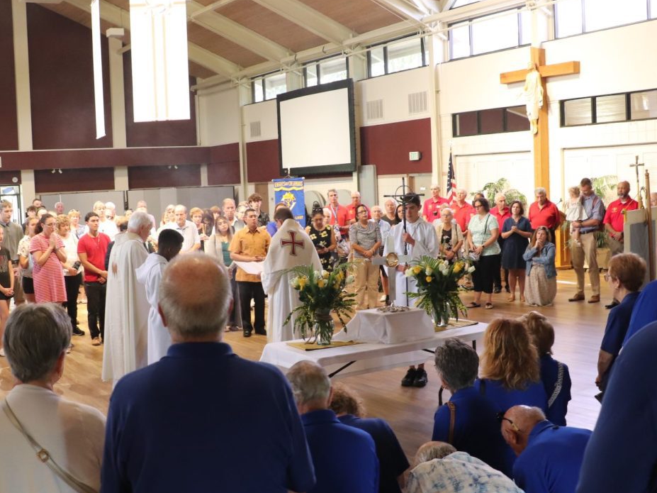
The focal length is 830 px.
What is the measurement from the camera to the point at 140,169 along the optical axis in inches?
937

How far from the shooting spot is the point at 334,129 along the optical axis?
19991mm

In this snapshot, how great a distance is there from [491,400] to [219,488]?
186cm

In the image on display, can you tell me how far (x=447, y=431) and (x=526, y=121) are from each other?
13147 mm

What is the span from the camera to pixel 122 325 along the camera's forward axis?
7130 millimetres

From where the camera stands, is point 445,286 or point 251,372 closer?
point 251,372

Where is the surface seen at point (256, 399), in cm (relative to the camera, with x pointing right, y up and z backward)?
(-17, -36, -195)

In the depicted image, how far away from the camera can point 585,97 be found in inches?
569

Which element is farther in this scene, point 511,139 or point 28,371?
point 511,139

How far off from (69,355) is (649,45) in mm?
10029

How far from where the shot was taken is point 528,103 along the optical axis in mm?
15118

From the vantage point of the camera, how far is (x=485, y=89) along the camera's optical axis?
16256 millimetres

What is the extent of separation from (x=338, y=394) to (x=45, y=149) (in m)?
20.5

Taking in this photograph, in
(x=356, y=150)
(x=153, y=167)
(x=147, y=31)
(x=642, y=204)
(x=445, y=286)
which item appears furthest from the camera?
(x=153, y=167)

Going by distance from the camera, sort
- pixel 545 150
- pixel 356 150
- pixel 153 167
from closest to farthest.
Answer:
1. pixel 545 150
2. pixel 356 150
3. pixel 153 167

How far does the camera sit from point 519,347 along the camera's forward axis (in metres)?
3.62

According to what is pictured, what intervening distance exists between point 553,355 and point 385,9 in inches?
448

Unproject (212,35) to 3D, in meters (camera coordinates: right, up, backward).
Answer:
(-2.97, 5.36, -21.22)

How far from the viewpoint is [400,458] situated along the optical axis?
290 centimetres

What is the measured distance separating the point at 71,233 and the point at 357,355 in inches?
242

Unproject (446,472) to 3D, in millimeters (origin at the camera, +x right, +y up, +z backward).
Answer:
(349, -666, -2456)

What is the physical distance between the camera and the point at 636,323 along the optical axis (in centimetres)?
344
